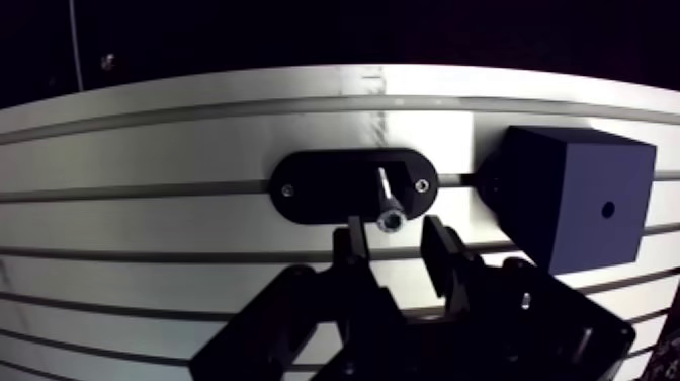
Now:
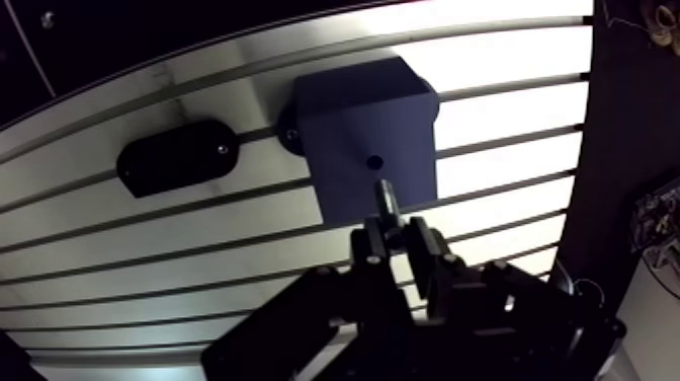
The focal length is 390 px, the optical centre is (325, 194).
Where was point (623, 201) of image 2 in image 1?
hidden
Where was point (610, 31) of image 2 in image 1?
hidden
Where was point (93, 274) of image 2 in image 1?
[152, 321]
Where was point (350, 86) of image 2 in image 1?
[582, 135]
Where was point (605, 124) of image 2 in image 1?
hidden
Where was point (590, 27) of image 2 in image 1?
out of view
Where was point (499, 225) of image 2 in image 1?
hidden
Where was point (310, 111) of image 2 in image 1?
[572, 142]
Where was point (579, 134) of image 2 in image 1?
out of view
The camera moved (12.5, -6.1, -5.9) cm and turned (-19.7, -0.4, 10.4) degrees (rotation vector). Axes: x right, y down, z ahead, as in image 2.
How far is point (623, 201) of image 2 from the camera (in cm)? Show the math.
Match in image 1: hidden, so can't triangulate
Estimated depth ~ 165.0 cm
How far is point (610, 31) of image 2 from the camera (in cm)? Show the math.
Match in image 1: hidden, so can't triangulate
Estimated depth ~ 114.6 cm
